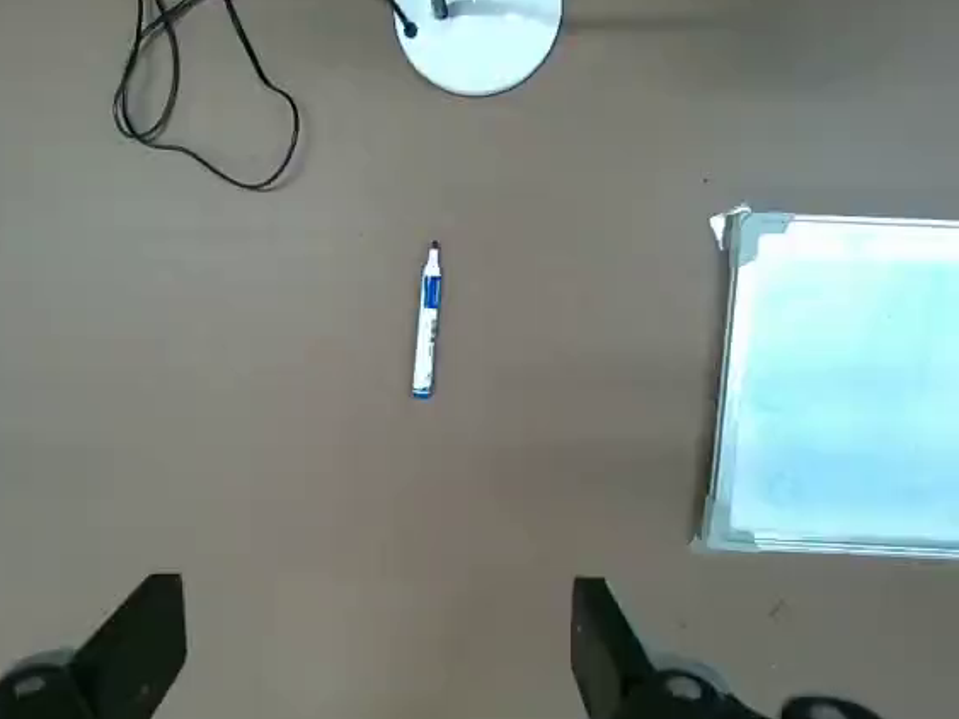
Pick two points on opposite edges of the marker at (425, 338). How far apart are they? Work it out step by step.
Real span ≈ 13.9 cm
Edge pixels: (421, 398), (434, 240)
Apparent span = sqrt((434 - 421)^2 + (398 - 240)^2) = 159 px
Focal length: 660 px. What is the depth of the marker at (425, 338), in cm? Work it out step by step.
Depth = focal length * real span / apparent span = 660 * 13.9 / 159 = 57.7 cm
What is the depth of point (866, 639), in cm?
60.3
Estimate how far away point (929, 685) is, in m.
0.605
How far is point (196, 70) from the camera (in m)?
0.571
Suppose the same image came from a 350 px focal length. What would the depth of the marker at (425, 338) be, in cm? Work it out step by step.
Depth = focal length * real span / apparent span = 350 * 13.9 / 159 = 30.6 cm
